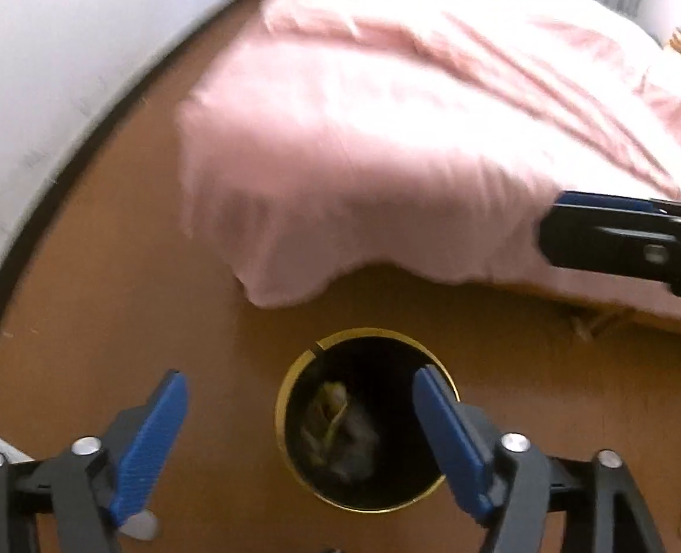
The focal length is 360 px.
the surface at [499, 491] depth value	72 mm
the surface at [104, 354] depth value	645 mm
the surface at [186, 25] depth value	1268 mm
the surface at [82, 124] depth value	833 mm
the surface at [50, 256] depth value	737 mm
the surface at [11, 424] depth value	502 mm
